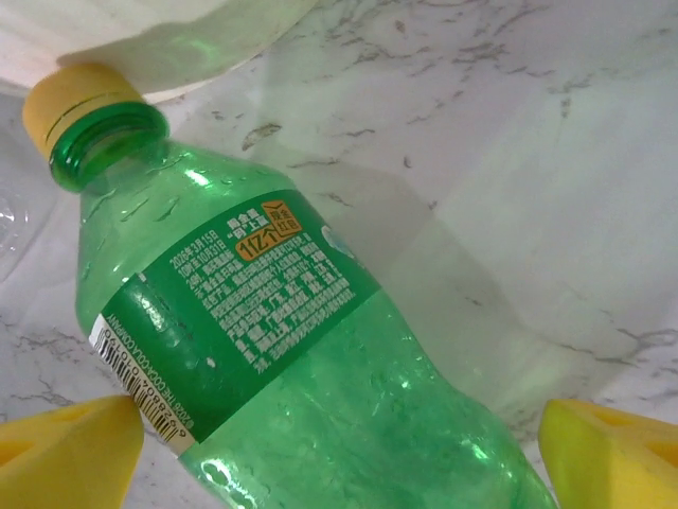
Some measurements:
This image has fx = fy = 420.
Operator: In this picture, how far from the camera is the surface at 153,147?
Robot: 3.9in or so.
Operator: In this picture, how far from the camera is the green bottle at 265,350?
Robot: 3.1in or so.
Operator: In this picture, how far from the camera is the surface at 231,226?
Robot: 3.3in or so.
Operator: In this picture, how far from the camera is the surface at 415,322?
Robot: 5.0in or so.
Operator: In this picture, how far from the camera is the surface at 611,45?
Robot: 4.4in or so.
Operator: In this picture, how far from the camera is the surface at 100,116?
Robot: 3.9in or so.
